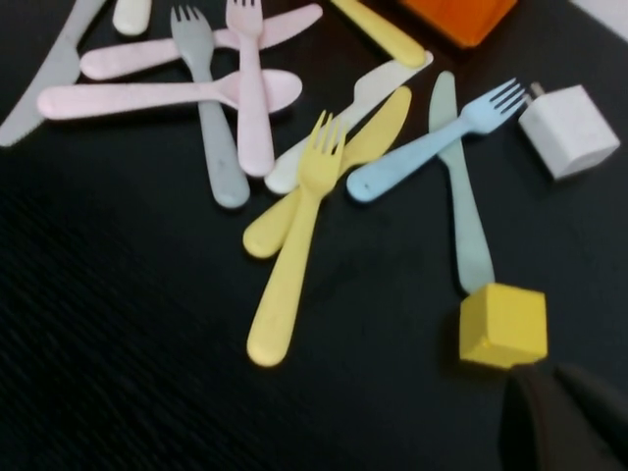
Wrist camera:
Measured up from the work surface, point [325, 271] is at 0.00 m.
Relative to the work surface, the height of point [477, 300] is 0.02 m.
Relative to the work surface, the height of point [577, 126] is 0.03 m.
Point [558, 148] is 0.02 m above the work surface.
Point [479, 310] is 0.02 m above the work surface.
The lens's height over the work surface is 0.31 m.
